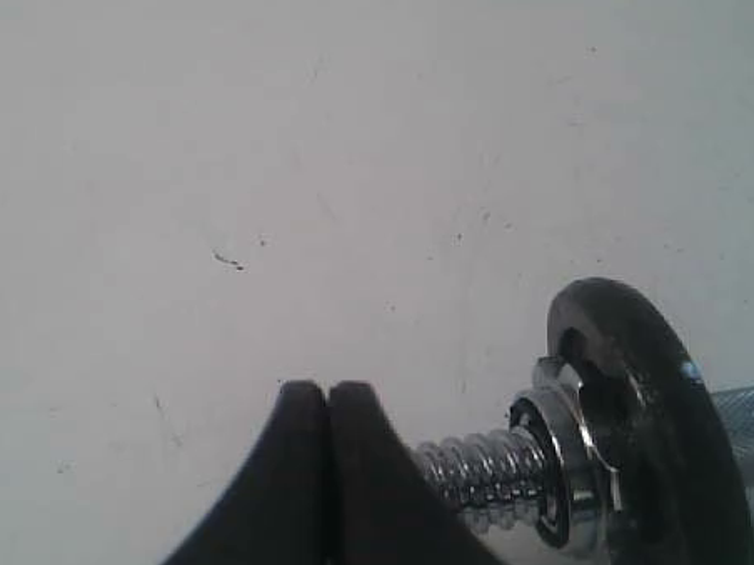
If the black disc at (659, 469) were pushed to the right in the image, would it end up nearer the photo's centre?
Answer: No.
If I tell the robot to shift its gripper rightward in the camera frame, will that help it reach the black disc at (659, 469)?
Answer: Yes.
